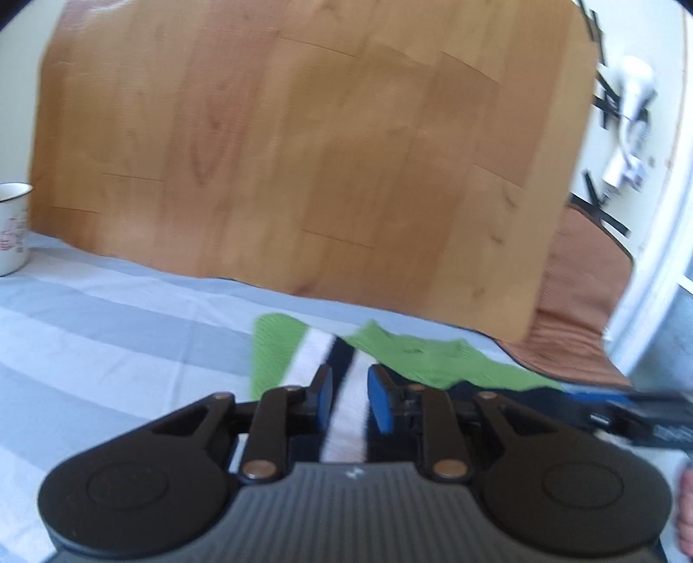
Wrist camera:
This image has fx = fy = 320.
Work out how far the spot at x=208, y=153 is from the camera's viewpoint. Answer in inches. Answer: 11.6 inches.
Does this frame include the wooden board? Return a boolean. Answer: True
